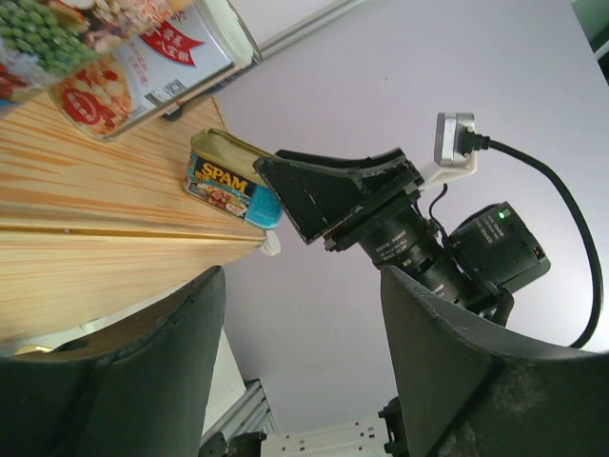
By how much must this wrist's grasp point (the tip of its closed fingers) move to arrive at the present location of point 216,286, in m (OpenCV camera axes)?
(-0.030, 0.002, -0.018)

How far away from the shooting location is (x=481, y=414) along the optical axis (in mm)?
67

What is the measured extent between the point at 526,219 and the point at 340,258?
0.40 meters

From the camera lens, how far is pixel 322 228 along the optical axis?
293 mm

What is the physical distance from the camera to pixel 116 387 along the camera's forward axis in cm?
6.2

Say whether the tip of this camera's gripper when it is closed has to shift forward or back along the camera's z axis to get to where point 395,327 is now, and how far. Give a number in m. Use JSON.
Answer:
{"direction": "back", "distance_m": 0.024}

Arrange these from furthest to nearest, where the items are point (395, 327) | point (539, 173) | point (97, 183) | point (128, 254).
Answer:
point (539, 173) → point (128, 254) → point (97, 183) → point (395, 327)

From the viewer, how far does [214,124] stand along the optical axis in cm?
48.0

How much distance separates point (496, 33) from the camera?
777 mm

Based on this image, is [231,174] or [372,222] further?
[231,174]

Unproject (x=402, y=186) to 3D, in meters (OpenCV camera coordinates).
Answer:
(0.070, -0.032, 0.274)

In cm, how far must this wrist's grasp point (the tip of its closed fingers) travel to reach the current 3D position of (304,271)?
73.4

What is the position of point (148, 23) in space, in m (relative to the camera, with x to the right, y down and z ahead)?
(-0.069, -0.089, 0.159)

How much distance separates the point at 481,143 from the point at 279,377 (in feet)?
2.54

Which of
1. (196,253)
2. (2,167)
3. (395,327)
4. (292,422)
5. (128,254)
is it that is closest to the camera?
(395,327)

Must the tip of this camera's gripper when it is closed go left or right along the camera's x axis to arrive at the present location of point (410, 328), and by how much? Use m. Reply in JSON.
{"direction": "right", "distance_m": 0.032}

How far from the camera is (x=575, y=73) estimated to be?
2.438 ft

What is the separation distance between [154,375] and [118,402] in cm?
1.5

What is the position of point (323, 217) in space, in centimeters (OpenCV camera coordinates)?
(1.2, -0.9, 29.3)

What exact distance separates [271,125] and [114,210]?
0.70m

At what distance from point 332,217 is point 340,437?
1.280 ft

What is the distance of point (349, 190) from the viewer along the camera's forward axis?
28.6cm

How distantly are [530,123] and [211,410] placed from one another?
87.7 centimetres

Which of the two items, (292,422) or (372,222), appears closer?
(372,222)

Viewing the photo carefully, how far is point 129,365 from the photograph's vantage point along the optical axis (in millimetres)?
67

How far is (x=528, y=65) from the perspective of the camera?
0.76 meters

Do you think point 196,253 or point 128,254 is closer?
point 128,254
